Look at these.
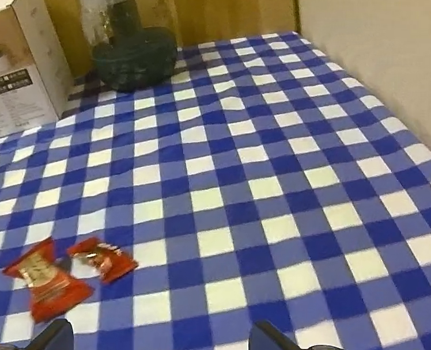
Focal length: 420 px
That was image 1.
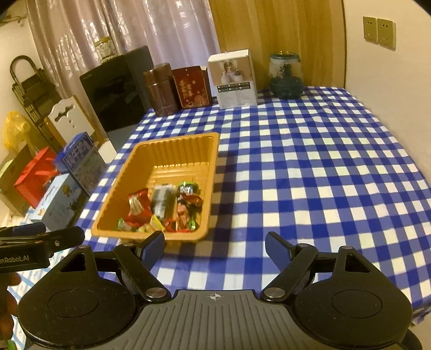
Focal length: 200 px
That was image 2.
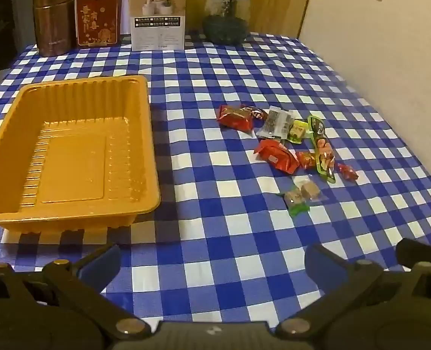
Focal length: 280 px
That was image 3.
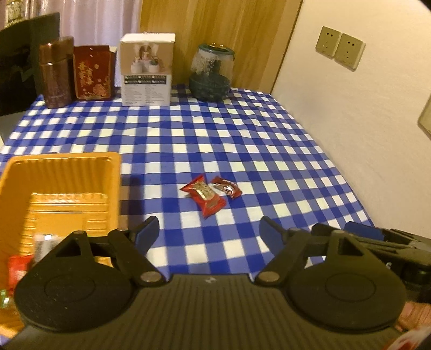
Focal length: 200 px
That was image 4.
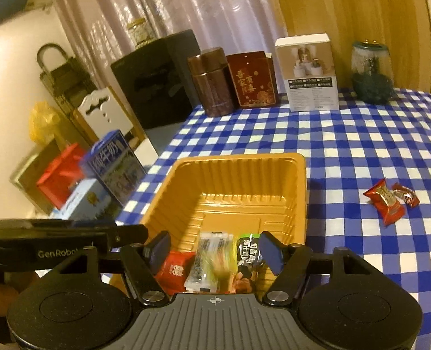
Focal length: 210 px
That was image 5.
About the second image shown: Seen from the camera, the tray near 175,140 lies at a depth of 46.2 cm.
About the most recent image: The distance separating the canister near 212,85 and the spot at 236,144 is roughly 20.8 cm.
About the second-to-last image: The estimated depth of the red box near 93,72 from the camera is 42.2 cm.
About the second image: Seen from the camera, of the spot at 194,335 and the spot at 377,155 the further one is the spot at 377,155.
